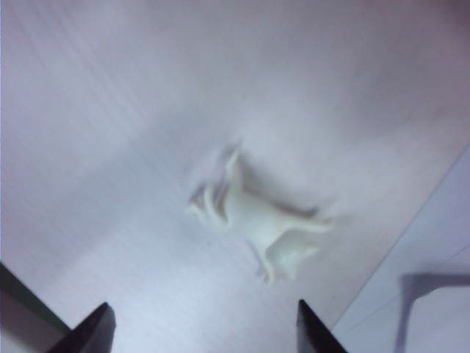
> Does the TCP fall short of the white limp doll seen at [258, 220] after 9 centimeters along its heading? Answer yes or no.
no
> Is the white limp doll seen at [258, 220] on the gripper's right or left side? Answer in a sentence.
The white limp doll seen at [258, 220] lies to the gripper's right.
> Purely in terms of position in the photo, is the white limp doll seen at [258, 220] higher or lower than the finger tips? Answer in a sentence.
The white limp doll seen at [258, 220] is higher in the photo.
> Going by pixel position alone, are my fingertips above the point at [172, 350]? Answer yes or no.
Yes.
